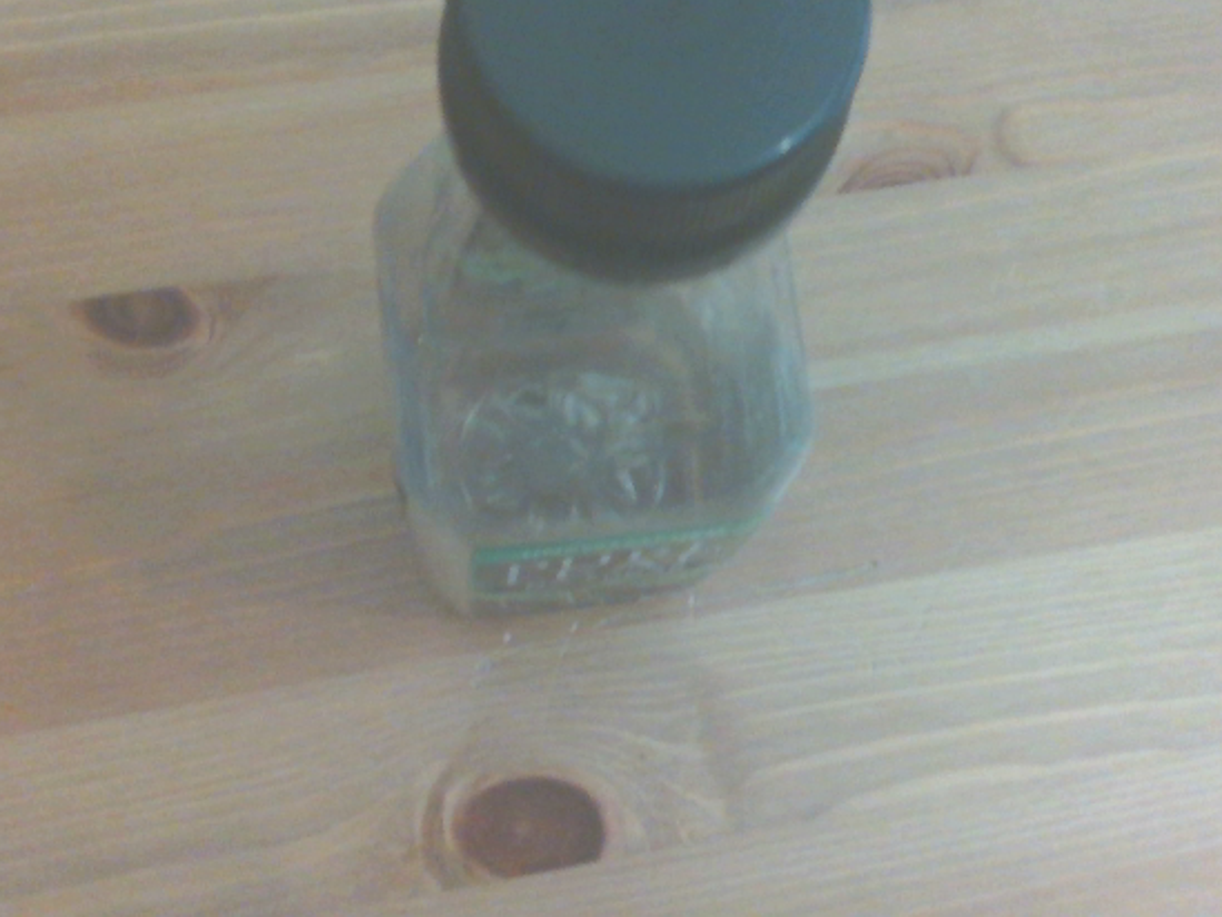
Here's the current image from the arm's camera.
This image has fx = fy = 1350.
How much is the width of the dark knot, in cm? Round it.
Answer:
2cm
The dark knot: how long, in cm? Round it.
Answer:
3cm
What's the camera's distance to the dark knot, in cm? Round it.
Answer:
28cm
